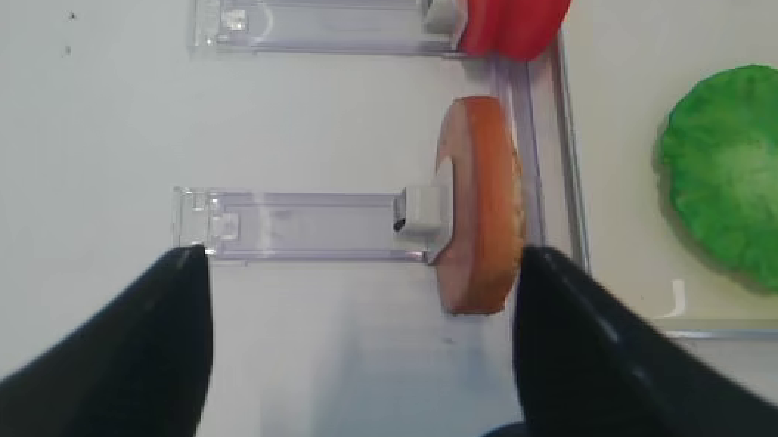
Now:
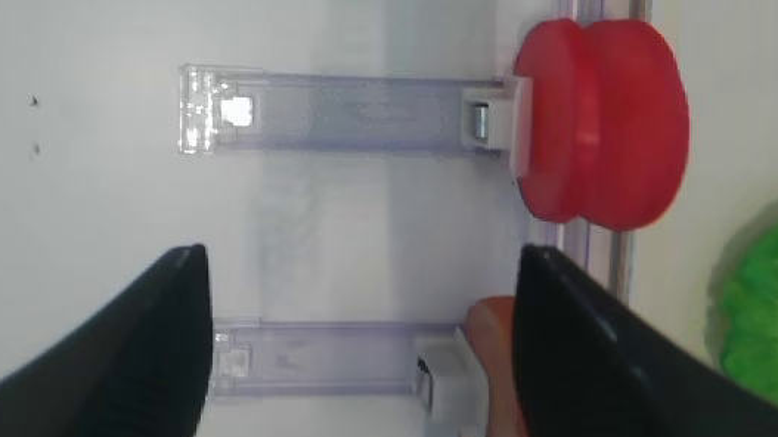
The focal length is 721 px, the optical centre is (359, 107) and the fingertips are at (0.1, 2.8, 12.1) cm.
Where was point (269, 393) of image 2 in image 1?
[257, 259]
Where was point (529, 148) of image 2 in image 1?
out of view
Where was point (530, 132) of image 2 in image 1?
out of view
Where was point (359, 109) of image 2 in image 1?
[332, 23]
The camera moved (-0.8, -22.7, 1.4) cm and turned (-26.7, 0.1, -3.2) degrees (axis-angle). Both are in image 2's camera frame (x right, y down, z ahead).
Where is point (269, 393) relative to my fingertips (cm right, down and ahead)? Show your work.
In image 1: (257, 259)
Lens distortion: small
Corrected for the turn = (257, 259) rotated by (26.7, -0.1, 3.2) degrees = (255, -89)
Shift in y = -89 − 393 = -482 px
Pixels from centre = -89 − 107 = -196 px
Depth = (focal length × move down − pixels from centre × move ahead) / shift = (721 × (-22.7) − (-196) × 1.4) / (-482) = (-16366.7 − (-274.4)) / (-482) = -16092.3 / (-482) = 33.4 cm
Right of the camera ≈ -4.1 cm
Down from the camera ≈ 13.1 cm
Offset = (right, down, depth) − fingertips = (-4.1, 13.1, 33.4) − (0.1, 2.8, 12.1) = (-4.2, 10.3, 21.3) cm
Would closing now pinch that exact spot? no
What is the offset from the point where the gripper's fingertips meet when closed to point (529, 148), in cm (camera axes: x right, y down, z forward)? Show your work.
In image 1: out of view, so can't triangulate
Estimated depth ≈ 28.4 cm
Right of the camera = (x − centre x) × depth / focal length = (529 − 359) × 28.4 / 721 = 6.7 cm
Down from the camera = (y − centre y) × depth / focal length = (148 − 107) × 28.4 / 721 = 1.6 cm
Offset = (right, down, depth) − fingertips = (6.7, 1.6, 28.4) − (0.1, 2.8, 12.1) = (6.6, -1.2, 16.3) cm
Would closing now pinch that exact spot? no
